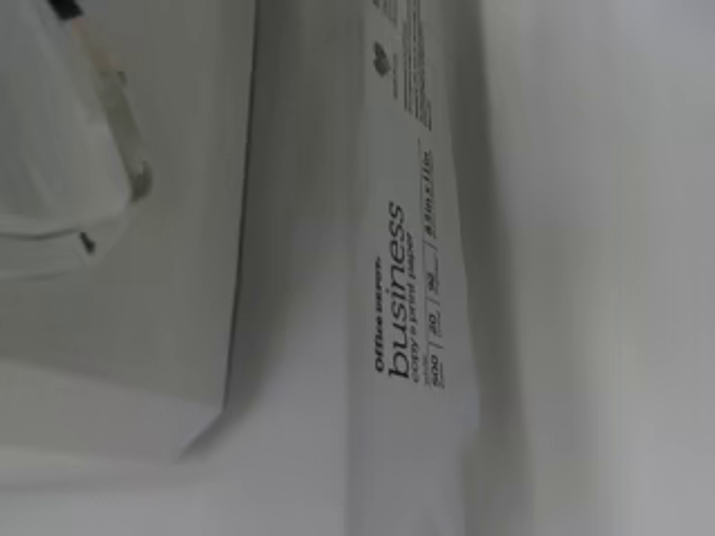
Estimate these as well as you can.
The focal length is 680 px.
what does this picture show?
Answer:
a blurry close view of a white pack of office depot copy and print paper on a pale surface, next to a plain light-colored boxy object.
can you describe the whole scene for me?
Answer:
a white package labeled office depot business copy & print paper lies on a pale surface, with its text running sideways. to the left is a plain white or light grey boxy object, with part of something pale and blurry at the upper left. the picture is dim and a bit out of focus.
Tell me the distance between the point at 68,135 and point 439,246. No need to be exact. Write numbers in words.
Answer:
Ninety-one millimetres.
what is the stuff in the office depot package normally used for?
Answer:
printing and copying documents
Is point 519,358 less than 250 millimetres from the camera? True or false?
Answer:
True.
Estimate, in the real 3D scene, the distance from point 521,304 to point 5,74. No need to be exact. Write numbers in words.
Answer:
One hundred twenty-two millimetres.
Point 439,246 or the point at 68,135, farther from camera?
Answer:
Point 439,246.
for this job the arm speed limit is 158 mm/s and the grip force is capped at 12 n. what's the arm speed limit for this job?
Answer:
the arm speed limit is 158 mm/s.
